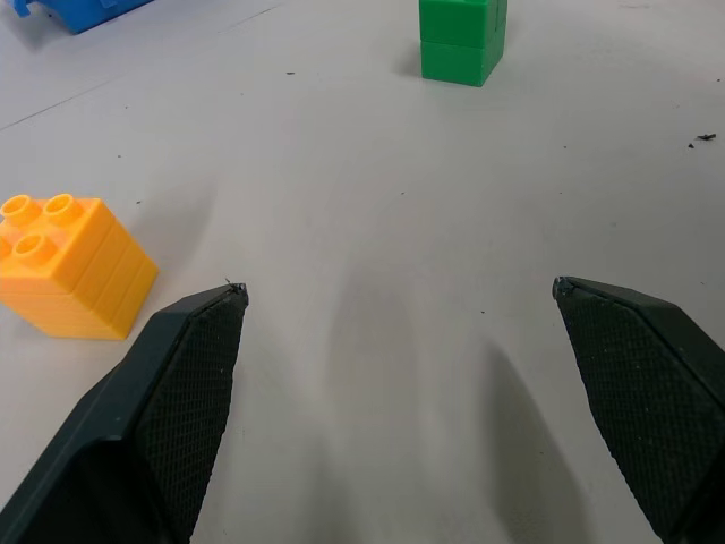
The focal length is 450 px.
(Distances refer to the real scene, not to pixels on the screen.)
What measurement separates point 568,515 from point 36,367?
0.542 ft

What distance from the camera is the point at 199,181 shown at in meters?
0.20

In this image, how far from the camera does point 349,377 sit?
128 millimetres

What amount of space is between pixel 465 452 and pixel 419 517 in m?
0.02

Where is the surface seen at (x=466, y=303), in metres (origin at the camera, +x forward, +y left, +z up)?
(0.139, -0.032, -0.009)

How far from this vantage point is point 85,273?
133 mm

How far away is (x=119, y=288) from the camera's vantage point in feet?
0.48

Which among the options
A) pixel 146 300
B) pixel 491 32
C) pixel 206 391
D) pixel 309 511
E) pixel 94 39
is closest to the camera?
pixel 206 391

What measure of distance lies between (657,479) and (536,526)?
41 mm

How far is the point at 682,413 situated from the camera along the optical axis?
6.2 centimetres

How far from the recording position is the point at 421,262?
15.1 centimetres

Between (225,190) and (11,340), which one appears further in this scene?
(225,190)

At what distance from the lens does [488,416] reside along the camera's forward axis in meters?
0.12

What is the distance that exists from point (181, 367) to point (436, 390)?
0.246ft

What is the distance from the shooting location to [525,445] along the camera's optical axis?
0.360 ft

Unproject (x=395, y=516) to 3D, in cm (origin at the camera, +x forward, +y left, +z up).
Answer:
(10.5, -0.8, -5.7)

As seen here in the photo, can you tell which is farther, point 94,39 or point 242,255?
point 94,39

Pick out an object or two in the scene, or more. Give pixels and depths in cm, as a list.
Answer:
- orange-yellow cube (68, 269): 12.8 cm
